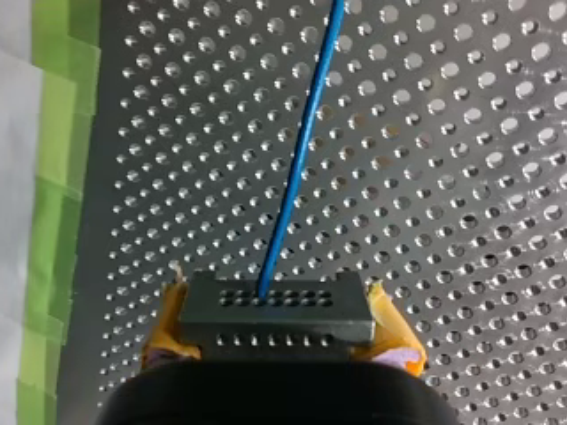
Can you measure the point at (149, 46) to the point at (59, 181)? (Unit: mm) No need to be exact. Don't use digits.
One hundred twenty-nine millimetres.
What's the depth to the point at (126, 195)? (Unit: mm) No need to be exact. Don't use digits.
Three hundred eighty-one millimetres.
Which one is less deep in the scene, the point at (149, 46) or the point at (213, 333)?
The point at (213, 333).
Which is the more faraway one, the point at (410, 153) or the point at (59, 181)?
The point at (59, 181).
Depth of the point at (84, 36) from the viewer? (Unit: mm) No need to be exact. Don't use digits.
Three hundred forty-four millimetres.
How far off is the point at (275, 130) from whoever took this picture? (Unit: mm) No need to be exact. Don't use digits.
Three hundred thirty-three millimetres.
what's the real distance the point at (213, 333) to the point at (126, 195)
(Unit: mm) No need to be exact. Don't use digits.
Two hundred eighty-six millimetres.
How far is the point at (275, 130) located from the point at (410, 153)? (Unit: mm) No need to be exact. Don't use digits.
Eighty-three millimetres.
